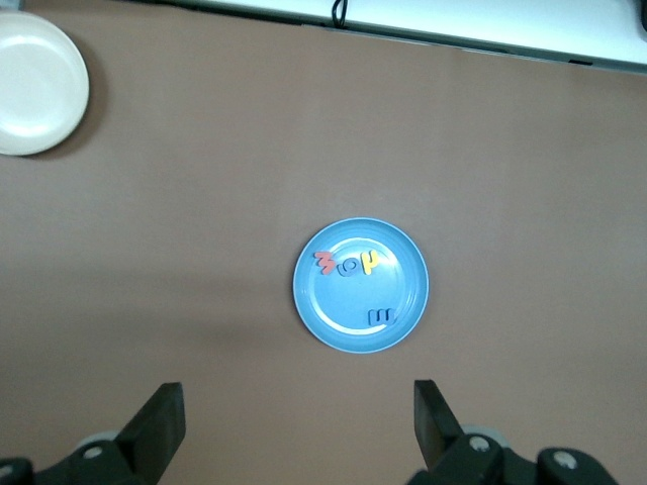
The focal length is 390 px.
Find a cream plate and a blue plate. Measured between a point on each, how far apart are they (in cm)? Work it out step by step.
Cream plate: at (35, 84), depth ~ 55.9 cm
Blue plate: at (334, 308), depth ~ 58.2 cm
Offset across the image ~ 54.1 cm
Depth offset = 58.2 - 55.9 = 2.3 cm
Distance = sqrt(offset across the image**2 + depth offset**2) = sqrt(54.1**2 + 2.3**2) = 54.1 cm
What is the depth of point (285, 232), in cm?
58.5
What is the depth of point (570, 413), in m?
0.602
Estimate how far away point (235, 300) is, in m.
0.580
